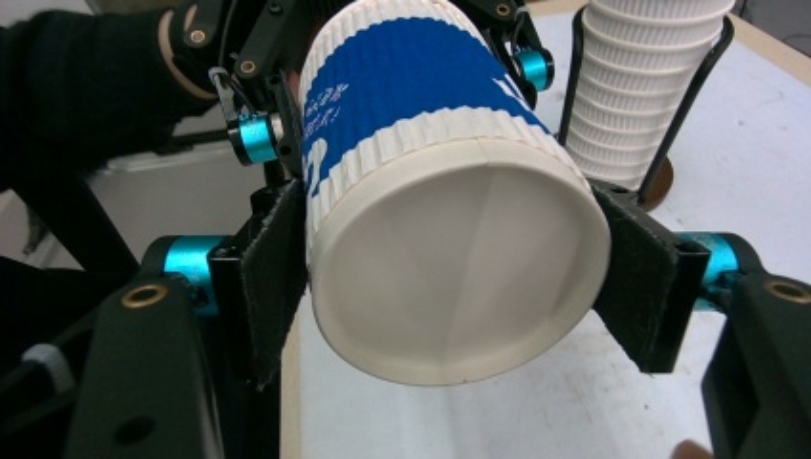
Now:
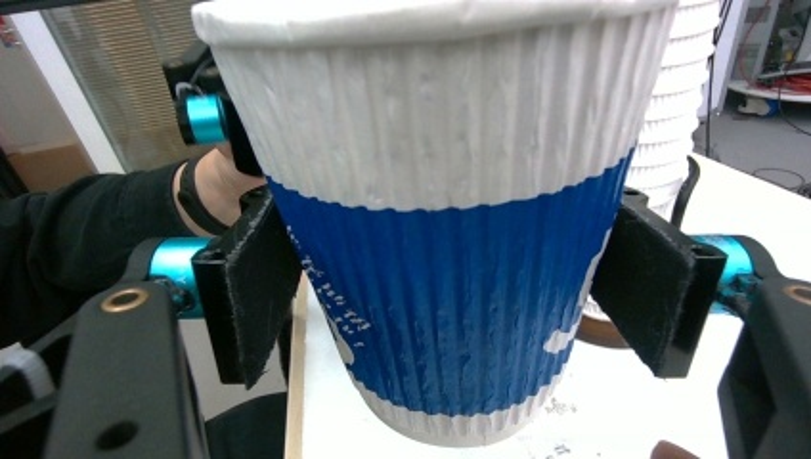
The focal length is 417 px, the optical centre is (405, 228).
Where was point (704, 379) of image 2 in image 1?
hidden
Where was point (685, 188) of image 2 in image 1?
[712, 56]
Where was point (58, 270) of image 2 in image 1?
[36, 122]
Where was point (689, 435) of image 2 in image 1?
hidden
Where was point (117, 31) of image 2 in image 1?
out of view
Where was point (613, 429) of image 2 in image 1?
hidden
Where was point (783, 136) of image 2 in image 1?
out of view
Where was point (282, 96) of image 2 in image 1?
out of view
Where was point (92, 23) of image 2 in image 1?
out of view
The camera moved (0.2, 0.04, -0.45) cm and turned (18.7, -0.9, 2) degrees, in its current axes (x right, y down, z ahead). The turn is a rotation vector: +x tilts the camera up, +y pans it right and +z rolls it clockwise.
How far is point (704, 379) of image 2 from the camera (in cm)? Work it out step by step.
Same point in image 1: hidden, so can't triangulate
Depth ≈ 28.0 cm
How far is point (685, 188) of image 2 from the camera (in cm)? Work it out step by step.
Same point in image 1: (712, 56)
Lens distortion: small
Without the rotation = (712, 56) rotated by (-18.7, 0.9, -2) degrees = (694, 190)
Disparity in x = 694 - 685 = 9 px, too small to triangulate
Depth ≈ 25.7 cm
